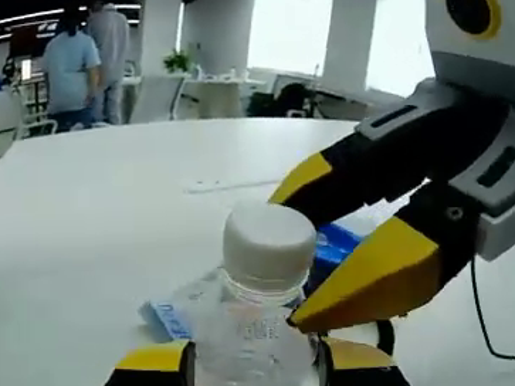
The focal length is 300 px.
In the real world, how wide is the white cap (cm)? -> 3.1 centimeters
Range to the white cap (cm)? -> 9.5 centimeters
